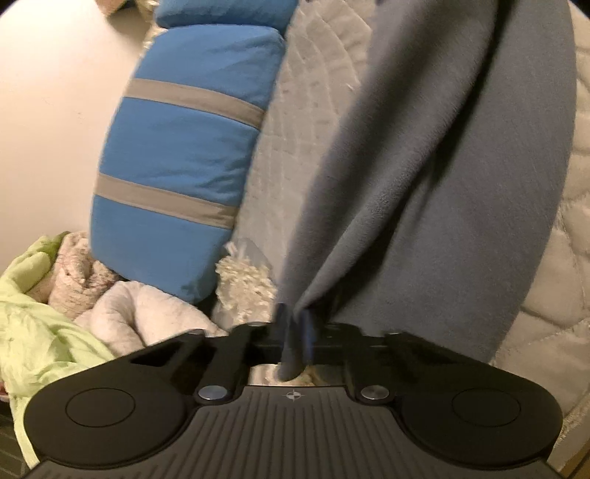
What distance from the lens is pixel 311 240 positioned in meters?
0.171

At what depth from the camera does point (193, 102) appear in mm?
451

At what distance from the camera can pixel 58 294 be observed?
0.462 m

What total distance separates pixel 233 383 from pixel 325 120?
280mm

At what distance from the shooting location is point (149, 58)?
441 mm

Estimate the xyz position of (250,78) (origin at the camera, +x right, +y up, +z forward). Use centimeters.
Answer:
(-8.1, 32.9, 45.4)

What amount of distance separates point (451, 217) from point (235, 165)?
18.22 inches

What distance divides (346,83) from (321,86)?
6.4cm

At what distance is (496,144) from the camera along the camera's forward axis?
3.40 inches

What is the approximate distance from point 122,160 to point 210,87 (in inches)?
9.20

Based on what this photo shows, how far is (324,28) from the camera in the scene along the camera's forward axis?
28.6cm

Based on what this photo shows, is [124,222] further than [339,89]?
Yes

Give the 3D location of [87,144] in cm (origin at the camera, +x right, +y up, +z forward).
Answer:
(-70.0, 35.2, 69.1)

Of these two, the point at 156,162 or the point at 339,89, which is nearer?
the point at 339,89

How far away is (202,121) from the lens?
1.520 feet

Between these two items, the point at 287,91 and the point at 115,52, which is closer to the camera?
the point at 287,91

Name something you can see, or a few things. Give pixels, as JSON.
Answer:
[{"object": "fleece", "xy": [424, 177]}]

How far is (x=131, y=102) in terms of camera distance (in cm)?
44.8
